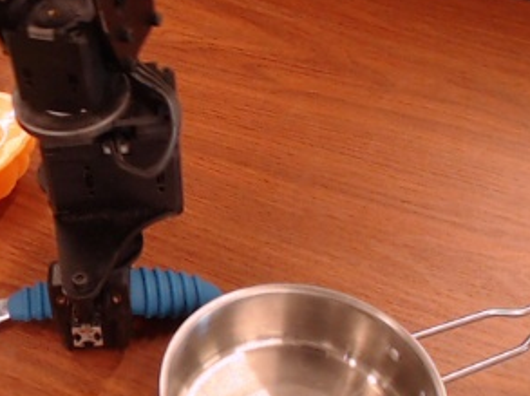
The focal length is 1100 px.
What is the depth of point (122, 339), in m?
0.41
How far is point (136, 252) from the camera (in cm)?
45.7
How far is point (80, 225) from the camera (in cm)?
38.6
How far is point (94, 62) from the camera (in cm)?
34.6
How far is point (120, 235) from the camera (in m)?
0.38
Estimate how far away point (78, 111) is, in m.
0.36
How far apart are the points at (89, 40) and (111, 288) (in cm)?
9.2
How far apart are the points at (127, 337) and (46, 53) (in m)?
0.12
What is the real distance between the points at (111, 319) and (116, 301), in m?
0.01
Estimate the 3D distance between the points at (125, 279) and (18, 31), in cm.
9.9
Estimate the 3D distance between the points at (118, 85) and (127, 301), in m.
0.08
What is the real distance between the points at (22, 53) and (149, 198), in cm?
7.1
